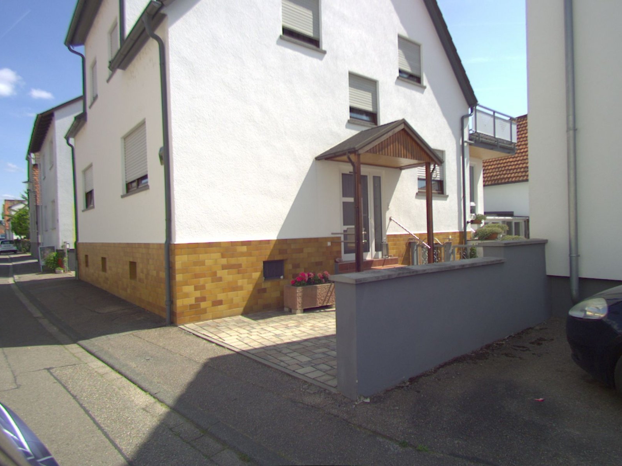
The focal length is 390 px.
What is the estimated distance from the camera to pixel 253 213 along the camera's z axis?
282 inches

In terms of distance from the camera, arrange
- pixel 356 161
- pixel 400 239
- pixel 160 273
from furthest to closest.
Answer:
pixel 400 239
pixel 356 161
pixel 160 273

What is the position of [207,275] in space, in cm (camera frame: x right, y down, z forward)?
(-173, 69, 659)

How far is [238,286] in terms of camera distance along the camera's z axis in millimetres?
6917

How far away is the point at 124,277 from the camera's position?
890 cm

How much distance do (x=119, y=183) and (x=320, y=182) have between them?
4.81 metres

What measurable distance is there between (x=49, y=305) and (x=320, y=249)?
634 cm

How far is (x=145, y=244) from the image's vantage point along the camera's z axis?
7.60 meters

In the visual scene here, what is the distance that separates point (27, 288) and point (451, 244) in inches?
507

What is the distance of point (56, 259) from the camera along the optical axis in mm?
17261

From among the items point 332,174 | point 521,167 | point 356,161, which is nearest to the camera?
point 356,161

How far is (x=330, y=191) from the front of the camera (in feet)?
27.3

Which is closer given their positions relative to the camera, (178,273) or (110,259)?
(178,273)

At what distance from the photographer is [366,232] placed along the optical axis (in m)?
7.56

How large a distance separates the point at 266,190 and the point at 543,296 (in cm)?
483

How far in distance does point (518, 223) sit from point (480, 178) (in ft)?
27.2

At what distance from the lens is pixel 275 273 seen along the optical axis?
7653 millimetres

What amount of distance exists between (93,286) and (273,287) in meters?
7.20

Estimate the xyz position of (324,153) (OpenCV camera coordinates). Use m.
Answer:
(0.28, -1.59, 8.02)

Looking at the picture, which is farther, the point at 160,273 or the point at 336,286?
the point at 336,286

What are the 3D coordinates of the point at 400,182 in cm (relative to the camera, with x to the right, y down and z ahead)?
(227, -124, 972)

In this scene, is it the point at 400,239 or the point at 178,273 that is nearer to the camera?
the point at 178,273

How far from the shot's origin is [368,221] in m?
9.31
